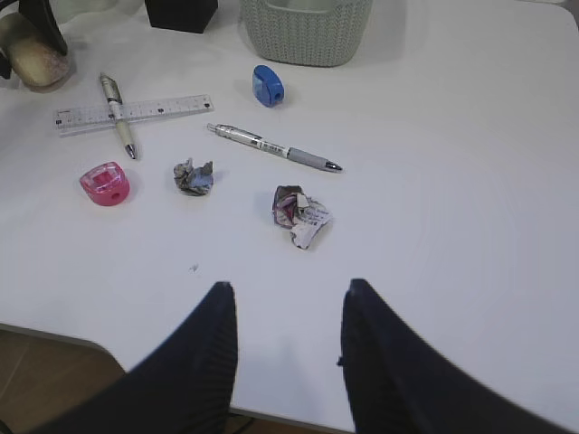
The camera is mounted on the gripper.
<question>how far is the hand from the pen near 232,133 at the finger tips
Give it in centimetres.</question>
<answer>The fingertips are 35.5 cm from the pen near 232,133.</answer>
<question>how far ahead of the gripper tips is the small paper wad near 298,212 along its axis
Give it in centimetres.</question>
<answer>24.8 cm in the pointing direction.</answer>
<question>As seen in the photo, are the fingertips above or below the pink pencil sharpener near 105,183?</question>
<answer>The fingertips appear below the pink pencil sharpener near 105,183 in the photo.</answer>
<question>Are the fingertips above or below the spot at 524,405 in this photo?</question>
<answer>In the photo, the fingertips are above the spot at 524,405.</answer>
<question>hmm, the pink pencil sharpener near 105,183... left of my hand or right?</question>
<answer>Easy: left.</answer>
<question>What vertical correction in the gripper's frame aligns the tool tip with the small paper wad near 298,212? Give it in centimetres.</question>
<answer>For the arm to point straight at the small paper wad near 298,212, its up/down shift in the gripper's own frame is 9.8 cm down.</answer>
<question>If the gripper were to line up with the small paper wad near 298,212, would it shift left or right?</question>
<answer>Right, judging by the image.</answer>
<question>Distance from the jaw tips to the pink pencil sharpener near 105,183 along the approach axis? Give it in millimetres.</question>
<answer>Looks like 284 mm.</answer>
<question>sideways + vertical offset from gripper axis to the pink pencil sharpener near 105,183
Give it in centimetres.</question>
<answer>In the gripper's frame, pointing the fingers straight at the pink pencil sharpener near 105,183 calls for a shift of 16.2 cm to the left and 8.2 cm down.</answer>
